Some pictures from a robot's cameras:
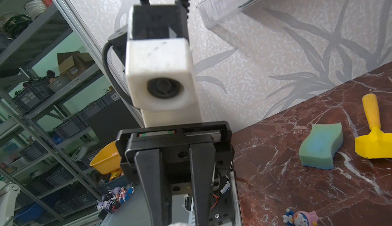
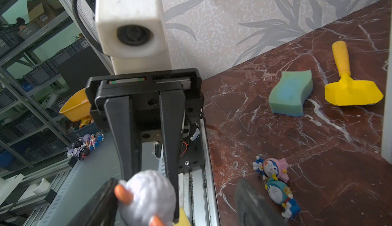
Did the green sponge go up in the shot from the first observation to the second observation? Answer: Yes
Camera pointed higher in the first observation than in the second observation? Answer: Yes
